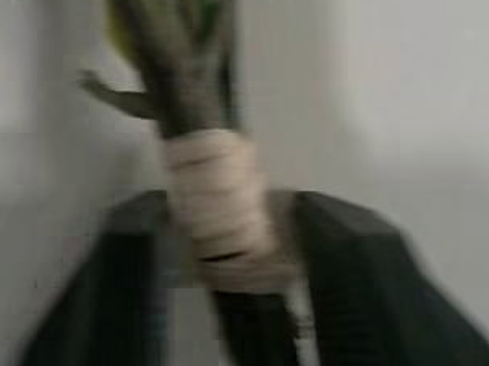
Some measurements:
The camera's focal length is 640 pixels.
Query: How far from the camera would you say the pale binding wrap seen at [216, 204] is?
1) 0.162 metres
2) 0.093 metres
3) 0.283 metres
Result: 2
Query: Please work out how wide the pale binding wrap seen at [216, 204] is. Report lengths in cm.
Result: 1.4 centimetres
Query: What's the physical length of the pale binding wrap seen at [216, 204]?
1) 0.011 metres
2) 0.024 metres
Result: 2
